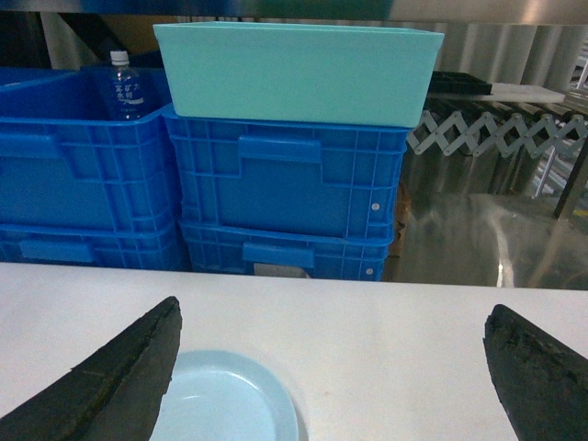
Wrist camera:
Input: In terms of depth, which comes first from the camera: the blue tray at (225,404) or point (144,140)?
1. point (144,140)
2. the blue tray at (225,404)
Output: 2
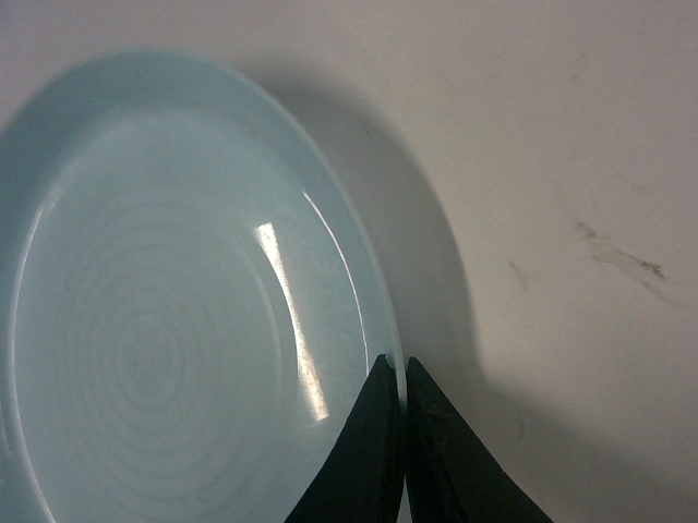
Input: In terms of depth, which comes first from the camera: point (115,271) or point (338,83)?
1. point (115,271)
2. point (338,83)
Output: 2
